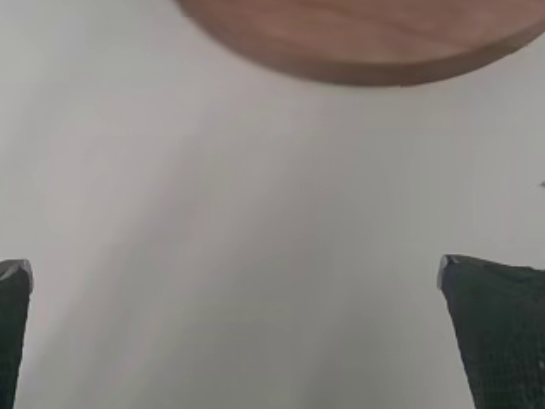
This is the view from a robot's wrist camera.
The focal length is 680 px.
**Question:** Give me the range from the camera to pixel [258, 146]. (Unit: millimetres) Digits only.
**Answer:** 180

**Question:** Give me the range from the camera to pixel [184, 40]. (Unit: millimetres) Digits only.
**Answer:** 197

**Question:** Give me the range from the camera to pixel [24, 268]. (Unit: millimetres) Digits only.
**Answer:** 99

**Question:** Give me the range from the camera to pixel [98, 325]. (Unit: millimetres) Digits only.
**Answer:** 158

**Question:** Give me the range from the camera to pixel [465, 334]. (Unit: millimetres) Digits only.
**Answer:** 103

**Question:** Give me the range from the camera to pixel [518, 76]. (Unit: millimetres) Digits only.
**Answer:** 187

